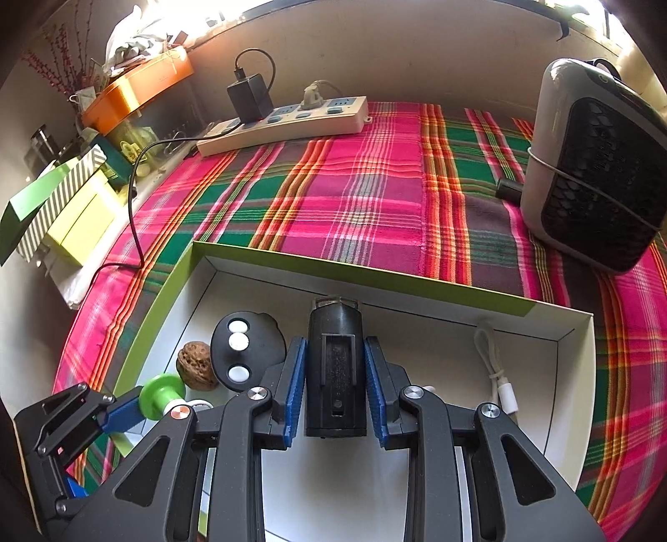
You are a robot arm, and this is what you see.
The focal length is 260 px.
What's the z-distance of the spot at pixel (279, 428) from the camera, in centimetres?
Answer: ~6.7cm
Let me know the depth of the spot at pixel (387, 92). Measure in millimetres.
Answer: ~331mm
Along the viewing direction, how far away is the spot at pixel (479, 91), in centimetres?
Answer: ~26.5cm
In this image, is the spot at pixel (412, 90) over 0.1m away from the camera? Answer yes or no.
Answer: yes
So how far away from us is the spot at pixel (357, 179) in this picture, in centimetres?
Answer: ~20.8cm
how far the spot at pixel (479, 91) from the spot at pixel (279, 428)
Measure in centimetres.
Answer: ~45.9cm
